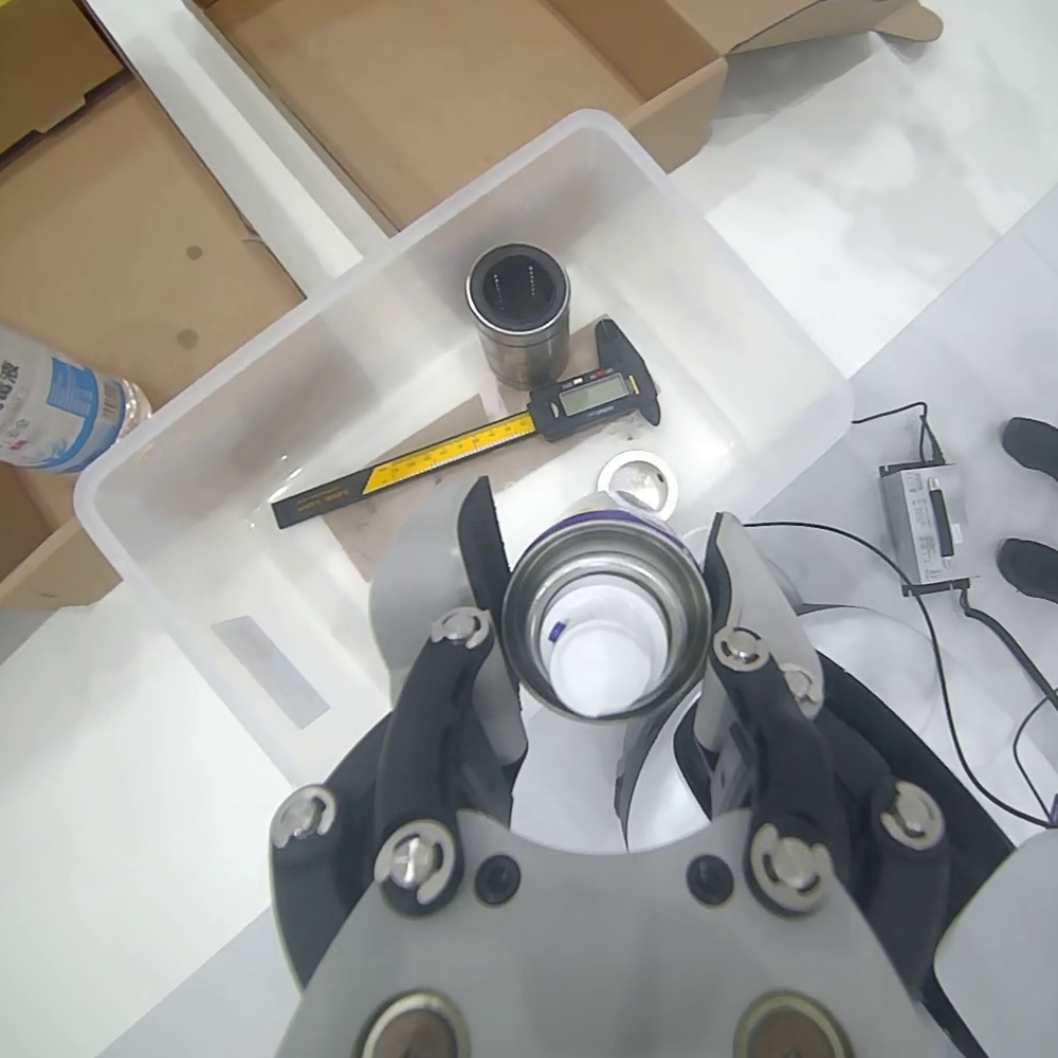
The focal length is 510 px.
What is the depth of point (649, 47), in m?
0.311
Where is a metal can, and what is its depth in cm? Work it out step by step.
Location: (516, 284)
Edges: (503, 246), (547, 382)
Span in the image = sqrt((547 - 503)^2 + (382 - 246)^2) = 143 px
Actual span ≈ 7.6 cm
Distance from the camera = focal length * actual span / span in the image = 510 * 7.6 / 143 = 27.1 cm
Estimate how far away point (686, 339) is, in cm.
33.0
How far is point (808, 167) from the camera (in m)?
0.353
